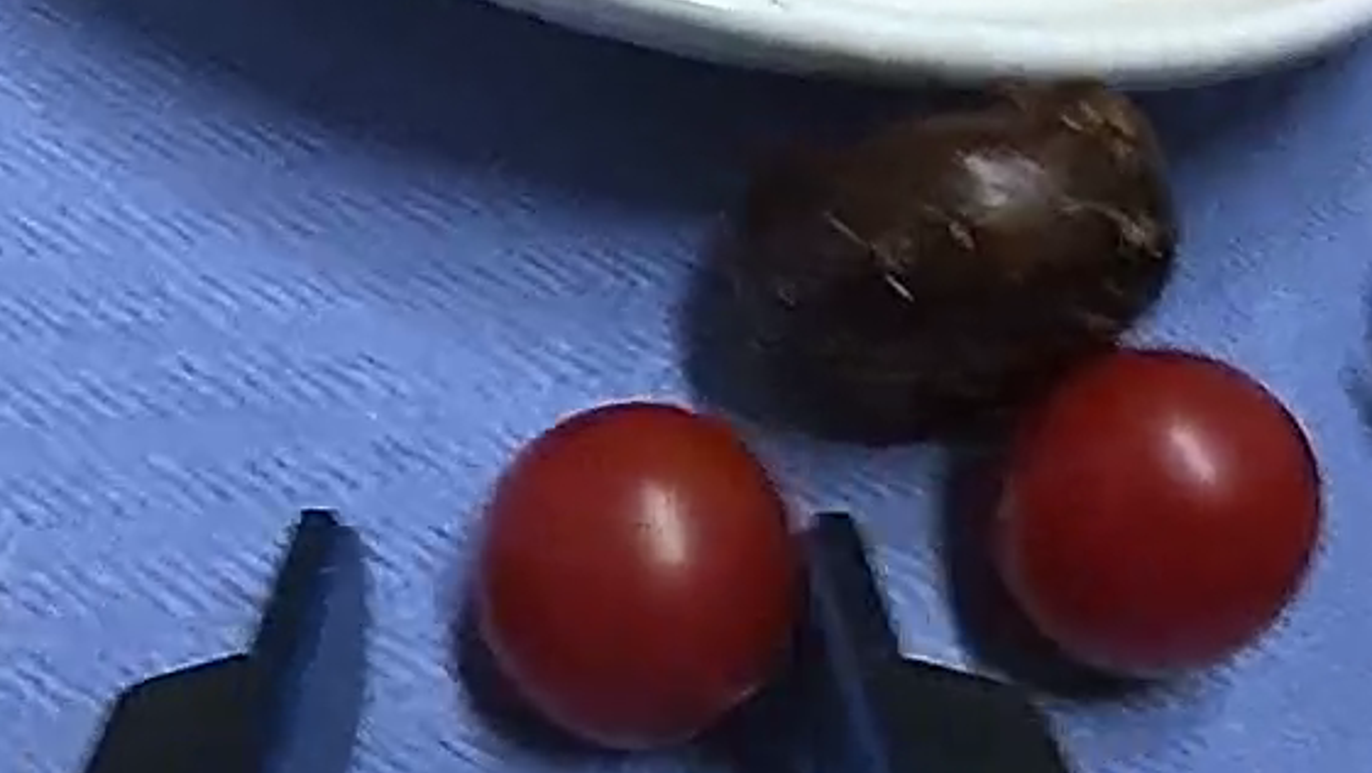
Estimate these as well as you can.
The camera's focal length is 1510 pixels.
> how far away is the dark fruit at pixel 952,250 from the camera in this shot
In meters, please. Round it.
0.12 m
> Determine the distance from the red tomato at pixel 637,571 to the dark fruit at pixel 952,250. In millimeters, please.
37 mm
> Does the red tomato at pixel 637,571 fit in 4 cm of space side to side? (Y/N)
Y
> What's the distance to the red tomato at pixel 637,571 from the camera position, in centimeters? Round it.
11 cm
